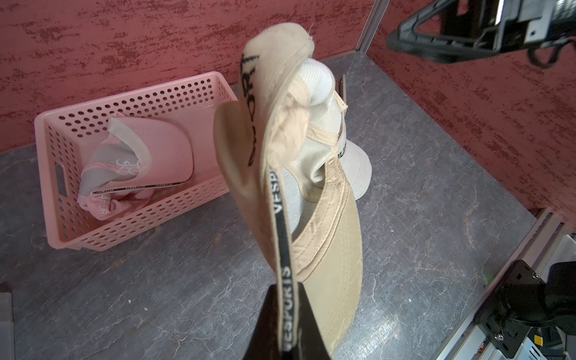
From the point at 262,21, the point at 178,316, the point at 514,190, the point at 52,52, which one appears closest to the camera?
the point at 178,316

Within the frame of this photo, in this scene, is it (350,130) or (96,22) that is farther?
(350,130)

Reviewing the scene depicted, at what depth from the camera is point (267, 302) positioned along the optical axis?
0.08 m

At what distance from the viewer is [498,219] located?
1.668 feet

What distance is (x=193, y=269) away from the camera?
1.175 ft

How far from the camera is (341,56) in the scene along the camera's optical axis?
28.63 inches

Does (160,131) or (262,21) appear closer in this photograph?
(160,131)

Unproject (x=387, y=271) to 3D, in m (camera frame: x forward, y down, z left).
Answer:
(0.409, 0.177, -0.205)

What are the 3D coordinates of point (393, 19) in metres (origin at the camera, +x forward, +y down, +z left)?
(0.672, -0.497, -0.358)

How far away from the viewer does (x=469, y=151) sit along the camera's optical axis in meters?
0.64

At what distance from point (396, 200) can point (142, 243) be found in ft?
1.78

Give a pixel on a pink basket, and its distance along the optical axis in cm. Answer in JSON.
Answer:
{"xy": [130, 93], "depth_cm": 40.8}

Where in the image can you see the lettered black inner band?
(282, 236)

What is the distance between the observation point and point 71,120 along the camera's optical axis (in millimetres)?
385

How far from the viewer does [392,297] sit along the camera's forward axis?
1.275 ft

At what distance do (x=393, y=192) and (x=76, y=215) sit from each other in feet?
2.07

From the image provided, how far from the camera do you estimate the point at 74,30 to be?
34.7 cm

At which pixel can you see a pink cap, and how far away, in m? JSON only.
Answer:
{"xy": [140, 156], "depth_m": 0.414}

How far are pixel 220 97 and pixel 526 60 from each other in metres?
0.74

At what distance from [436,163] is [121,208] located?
733 mm
